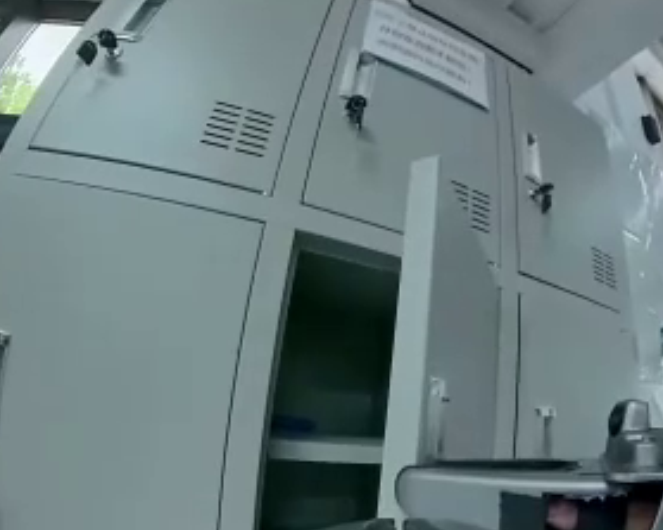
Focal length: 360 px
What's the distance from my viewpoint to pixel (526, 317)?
Roughly 417 millimetres from the viewpoint.
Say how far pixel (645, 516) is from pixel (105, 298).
Best guess: 388 millimetres.
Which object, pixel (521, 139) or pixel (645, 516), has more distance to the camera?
Pixel (521, 139) is deeper.
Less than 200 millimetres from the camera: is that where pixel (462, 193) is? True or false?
false
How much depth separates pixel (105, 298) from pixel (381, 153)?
Roughly 139 millimetres.
